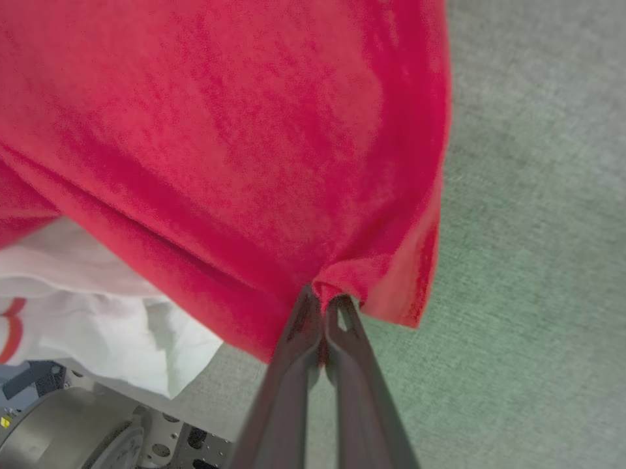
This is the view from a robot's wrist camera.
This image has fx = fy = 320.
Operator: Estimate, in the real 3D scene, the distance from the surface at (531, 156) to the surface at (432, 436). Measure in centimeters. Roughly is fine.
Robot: 10 cm.
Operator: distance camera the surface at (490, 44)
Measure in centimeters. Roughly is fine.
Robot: 8 cm.
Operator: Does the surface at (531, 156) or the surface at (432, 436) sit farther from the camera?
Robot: The surface at (432, 436).
